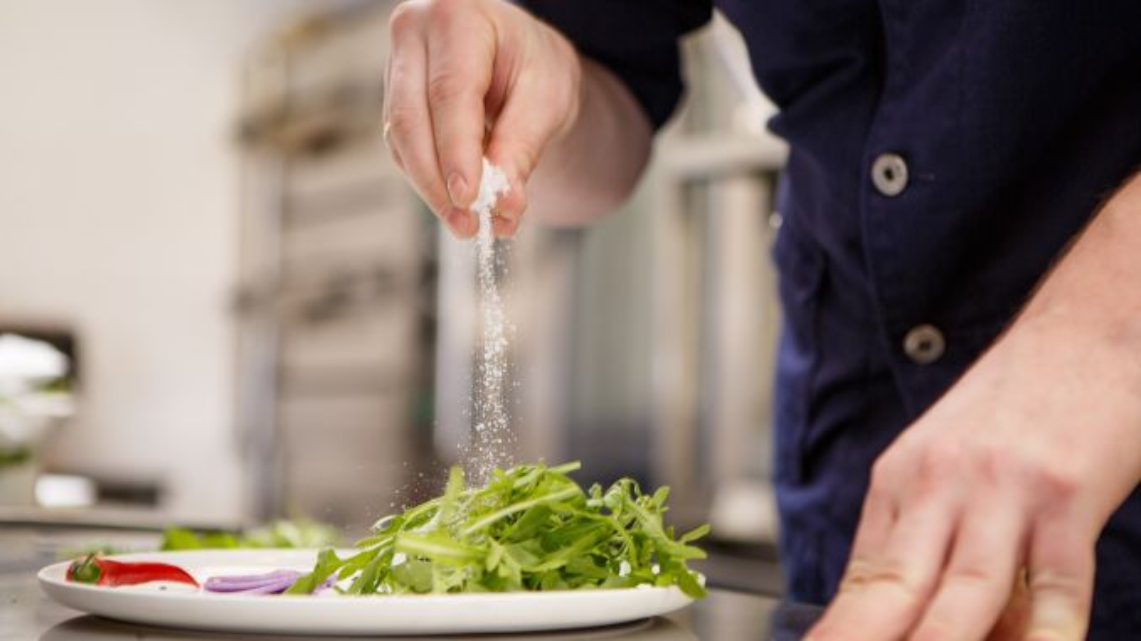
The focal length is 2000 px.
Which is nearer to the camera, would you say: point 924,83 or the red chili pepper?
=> the red chili pepper
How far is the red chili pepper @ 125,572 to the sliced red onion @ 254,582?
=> 0.058 m
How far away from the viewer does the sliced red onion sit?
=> 0.808 m
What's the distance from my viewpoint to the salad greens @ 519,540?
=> 0.815 m
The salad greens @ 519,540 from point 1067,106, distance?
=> 0.362 m
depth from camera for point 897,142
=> 1.001 m
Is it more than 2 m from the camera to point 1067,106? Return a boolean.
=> false
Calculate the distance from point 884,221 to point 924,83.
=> 0.072 m
